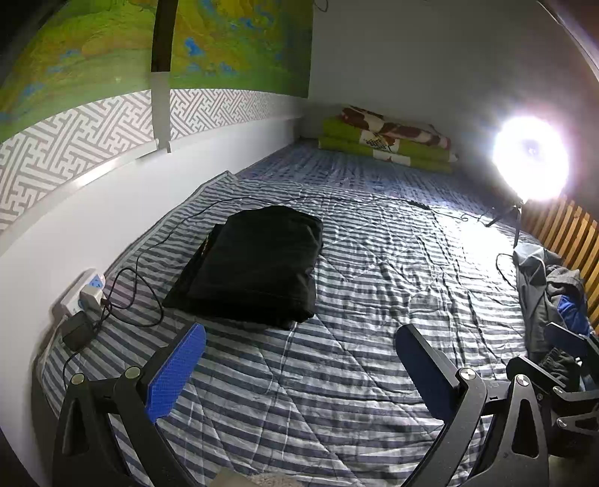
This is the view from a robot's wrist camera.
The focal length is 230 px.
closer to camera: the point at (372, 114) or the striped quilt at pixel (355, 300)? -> The striped quilt at pixel (355, 300).
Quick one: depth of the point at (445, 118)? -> 1300mm.
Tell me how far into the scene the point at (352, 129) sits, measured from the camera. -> 1335mm.
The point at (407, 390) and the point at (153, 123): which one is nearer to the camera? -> The point at (407, 390).
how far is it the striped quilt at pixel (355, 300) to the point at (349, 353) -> 113mm.
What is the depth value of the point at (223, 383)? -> 278mm.
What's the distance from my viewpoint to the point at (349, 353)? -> 316mm.
